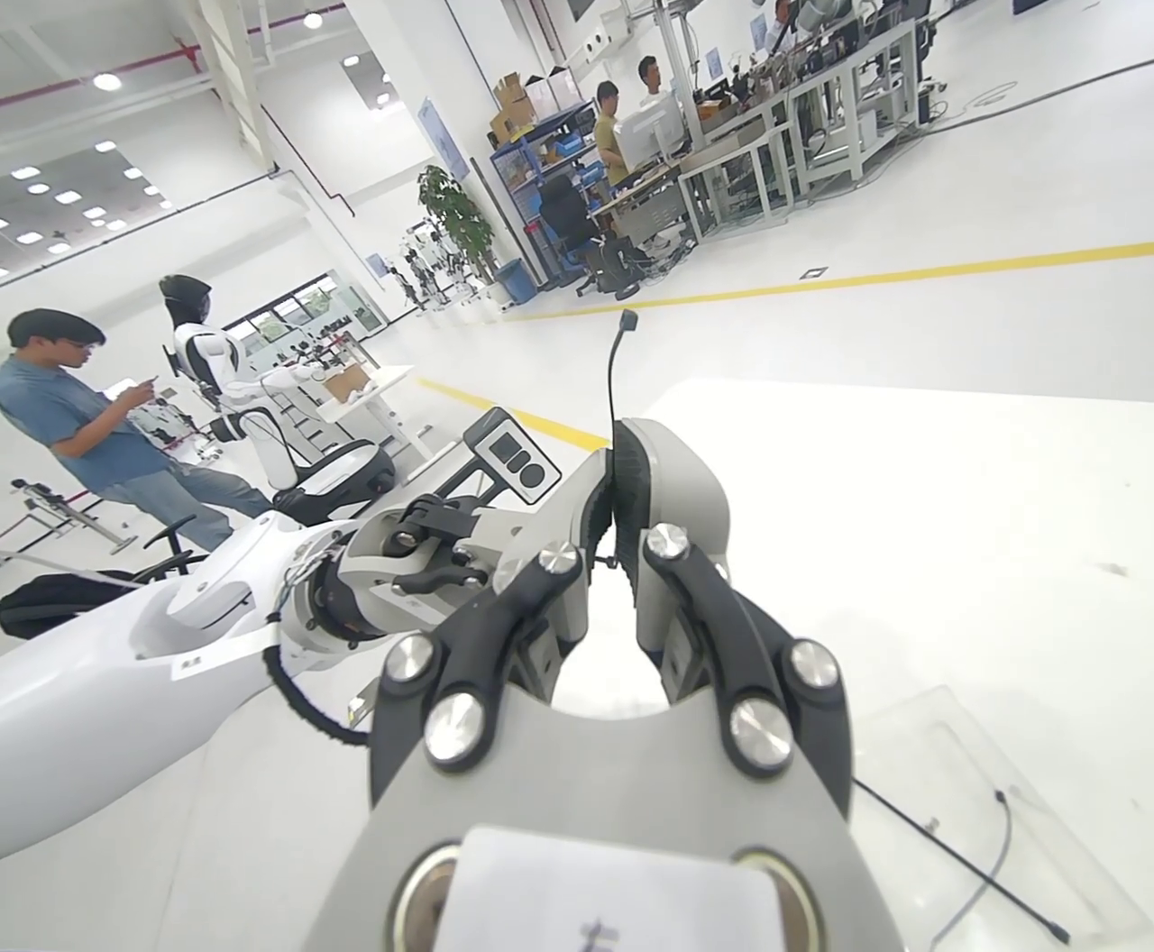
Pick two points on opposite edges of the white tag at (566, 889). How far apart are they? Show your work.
Actual size ≈ 3.5 cm
Edges: (451, 889), (774, 889)
Apparent size = 774 - 451 = 323 px
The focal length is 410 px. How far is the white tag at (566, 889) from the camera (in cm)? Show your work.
Distance from the camera = focal length * actual size / apparent size = 410 * 3.5 / 323 = 4.4 cm
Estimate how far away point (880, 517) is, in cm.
36.2
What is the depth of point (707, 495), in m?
0.104
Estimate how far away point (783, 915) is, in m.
0.044
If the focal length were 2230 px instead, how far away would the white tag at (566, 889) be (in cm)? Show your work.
Distance from the camera = focal length * actual size / apparent size = 2230 * 3.5 / 323 = 24.2 cm
